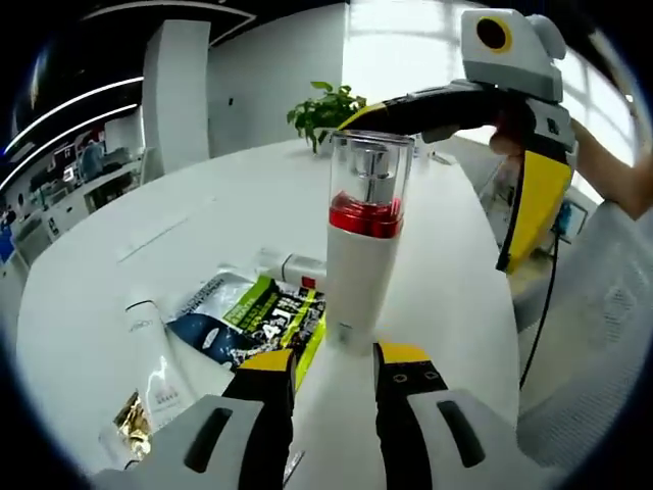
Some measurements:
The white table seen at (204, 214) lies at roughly 38.3 centimeters from the camera.
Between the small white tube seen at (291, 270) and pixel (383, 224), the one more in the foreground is pixel (383, 224).
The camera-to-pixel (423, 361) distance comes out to 7.9 centimeters.
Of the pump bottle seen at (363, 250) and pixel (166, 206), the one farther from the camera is pixel (166, 206).
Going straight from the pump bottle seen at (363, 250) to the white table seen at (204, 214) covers 39.0 centimeters.
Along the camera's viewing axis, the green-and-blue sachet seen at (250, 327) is 18.4 centimeters out.
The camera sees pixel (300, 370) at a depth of 15.4 centimeters.
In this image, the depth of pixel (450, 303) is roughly 22.0 centimeters.
